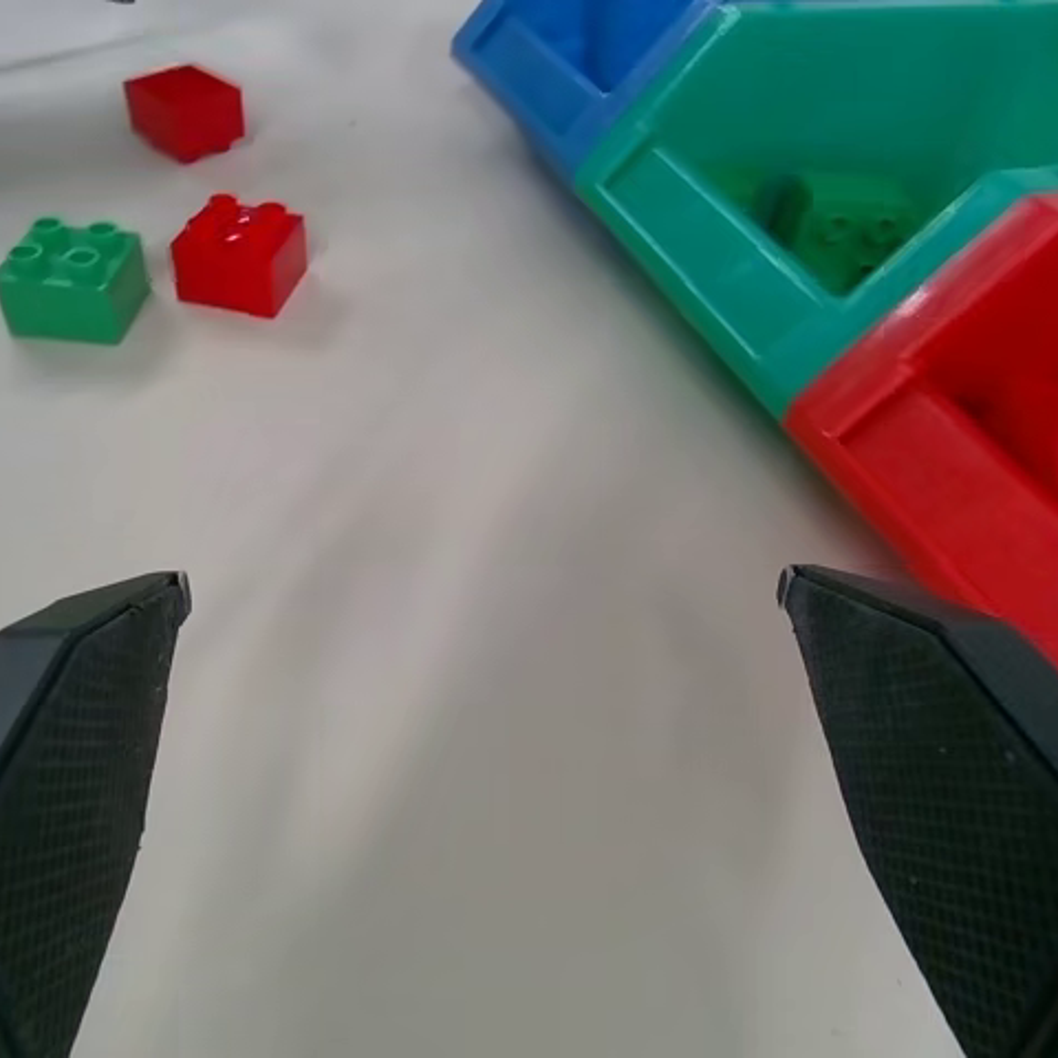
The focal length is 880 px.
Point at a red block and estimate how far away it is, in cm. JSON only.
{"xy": [188, 111], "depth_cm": 31.7}
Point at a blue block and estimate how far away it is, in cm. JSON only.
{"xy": [565, 65], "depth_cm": 29.4}
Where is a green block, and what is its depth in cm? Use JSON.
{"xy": [71, 285], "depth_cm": 23.4}
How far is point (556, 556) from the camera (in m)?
0.207
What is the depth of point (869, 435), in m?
0.189
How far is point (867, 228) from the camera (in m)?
0.271
